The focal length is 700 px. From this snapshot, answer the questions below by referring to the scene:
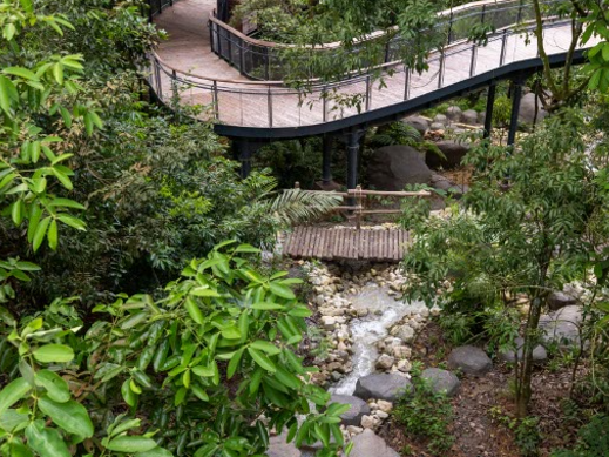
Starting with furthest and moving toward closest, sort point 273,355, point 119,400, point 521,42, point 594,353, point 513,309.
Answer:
1. point 521,42
2. point 513,309
3. point 594,353
4. point 119,400
5. point 273,355

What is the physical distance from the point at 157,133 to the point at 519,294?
3913 mm

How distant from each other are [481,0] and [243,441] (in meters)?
9.63

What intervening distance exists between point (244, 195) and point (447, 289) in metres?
2.60

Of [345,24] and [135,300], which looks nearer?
[135,300]

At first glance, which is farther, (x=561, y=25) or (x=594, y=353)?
(x=561, y=25)

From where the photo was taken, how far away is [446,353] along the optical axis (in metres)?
8.05

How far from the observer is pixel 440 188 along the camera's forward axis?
14.1 meters

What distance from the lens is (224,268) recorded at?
2158mm

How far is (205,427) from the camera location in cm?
220

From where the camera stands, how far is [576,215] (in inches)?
194

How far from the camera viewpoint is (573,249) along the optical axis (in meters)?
4.96

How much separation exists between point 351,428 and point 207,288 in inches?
206

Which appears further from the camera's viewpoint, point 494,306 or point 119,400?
point 494,306

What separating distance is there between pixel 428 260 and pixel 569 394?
6.87ft

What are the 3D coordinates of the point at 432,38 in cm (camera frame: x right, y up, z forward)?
(119, 172, 649)

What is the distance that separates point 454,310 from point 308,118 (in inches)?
192

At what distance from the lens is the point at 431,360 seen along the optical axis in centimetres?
806

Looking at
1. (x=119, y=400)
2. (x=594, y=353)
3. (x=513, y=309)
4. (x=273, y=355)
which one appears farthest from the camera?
(x=513, y=309)

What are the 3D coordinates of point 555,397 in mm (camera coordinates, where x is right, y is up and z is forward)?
(2570, -1732, 6946)

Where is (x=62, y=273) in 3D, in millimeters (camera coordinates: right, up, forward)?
(-1986, -385, 5887)

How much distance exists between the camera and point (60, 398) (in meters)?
1.55

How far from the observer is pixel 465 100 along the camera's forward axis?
62.8 ft
